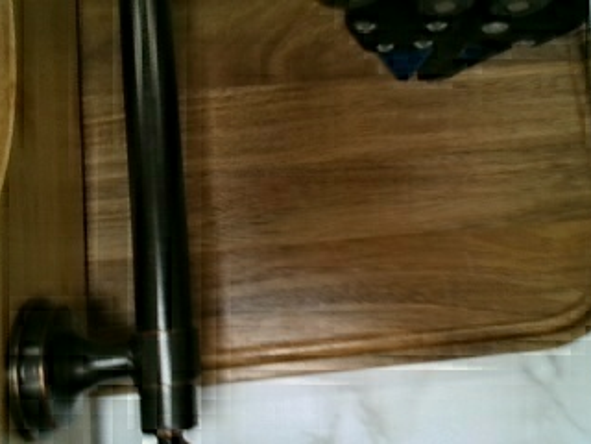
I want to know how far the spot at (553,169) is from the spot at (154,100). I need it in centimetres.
About 20.6cm.
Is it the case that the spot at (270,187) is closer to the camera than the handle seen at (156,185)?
No
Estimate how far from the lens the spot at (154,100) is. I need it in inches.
9.1in, roughly.
